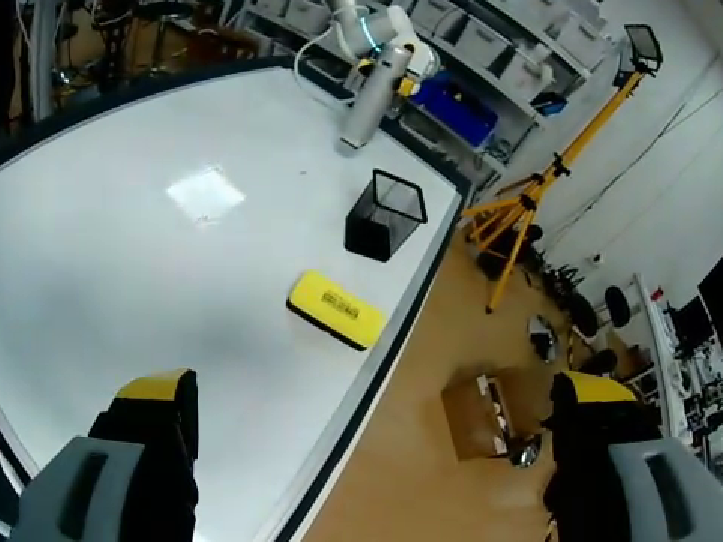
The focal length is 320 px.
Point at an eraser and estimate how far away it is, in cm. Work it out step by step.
Location: (336, 308)
Edges: (294, 283), (379, 337)
Span in pixels = √((379 - 294)² + (337 - 283)²) = 101 px
Real span ≈ 11.5 cm
Distance = focal length × real span / span in pixels = 320 × 11.5 / 101 = 36.4 cm
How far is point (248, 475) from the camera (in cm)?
20.9
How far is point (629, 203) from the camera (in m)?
1.973
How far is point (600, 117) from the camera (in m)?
1.349
